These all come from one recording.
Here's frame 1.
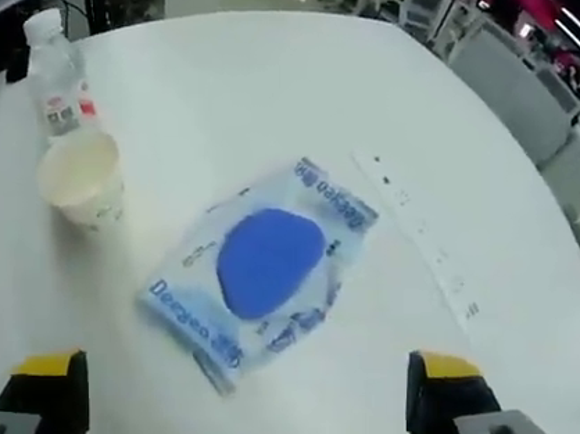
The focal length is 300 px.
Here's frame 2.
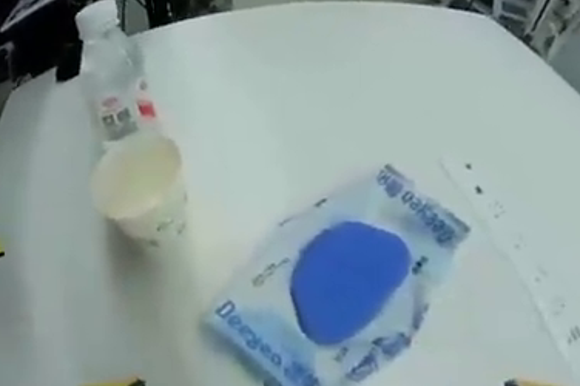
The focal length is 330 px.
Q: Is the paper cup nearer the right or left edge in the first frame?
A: left
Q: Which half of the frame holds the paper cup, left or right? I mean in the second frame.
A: left
